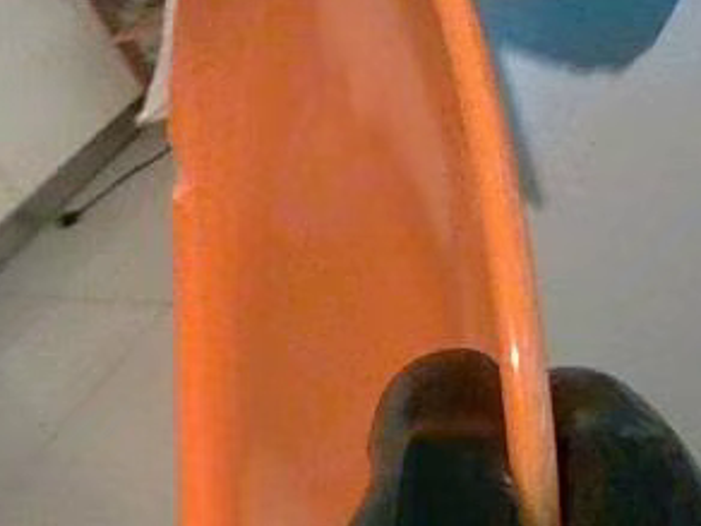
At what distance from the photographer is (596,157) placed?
0.465 meters

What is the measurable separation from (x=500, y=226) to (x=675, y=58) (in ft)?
1.170

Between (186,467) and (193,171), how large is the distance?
0.245ft

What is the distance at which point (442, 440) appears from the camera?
7.3 centimetres

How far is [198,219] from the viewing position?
246 mm

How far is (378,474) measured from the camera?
0.243 ft

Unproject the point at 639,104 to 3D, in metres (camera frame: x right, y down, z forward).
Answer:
(0.131, -0.072, 0.433)

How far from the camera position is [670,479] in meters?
0.068

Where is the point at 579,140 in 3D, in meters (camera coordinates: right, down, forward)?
(0.111, -0.059, 0.464)

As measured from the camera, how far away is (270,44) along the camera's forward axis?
19.0 centimetres

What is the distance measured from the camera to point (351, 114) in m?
0.164

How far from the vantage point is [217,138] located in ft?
0.752

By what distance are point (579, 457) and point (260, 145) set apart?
150 millimetres

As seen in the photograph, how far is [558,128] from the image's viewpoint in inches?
18.32

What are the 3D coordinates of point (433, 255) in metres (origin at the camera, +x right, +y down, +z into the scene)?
(0.012, -0.001, 0.143)
